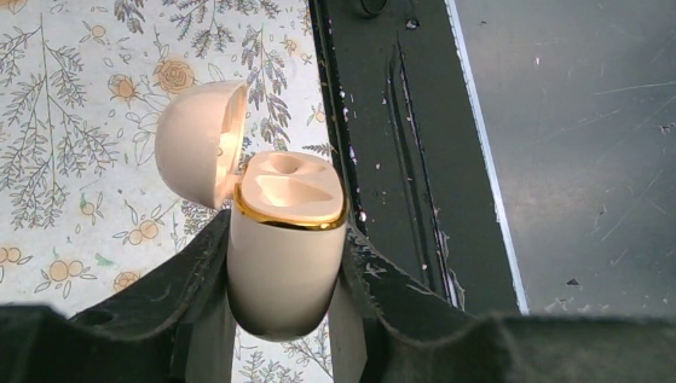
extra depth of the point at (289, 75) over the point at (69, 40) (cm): 6
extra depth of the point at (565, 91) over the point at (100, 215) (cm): 17
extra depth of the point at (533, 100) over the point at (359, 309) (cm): 40
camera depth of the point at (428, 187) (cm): 43
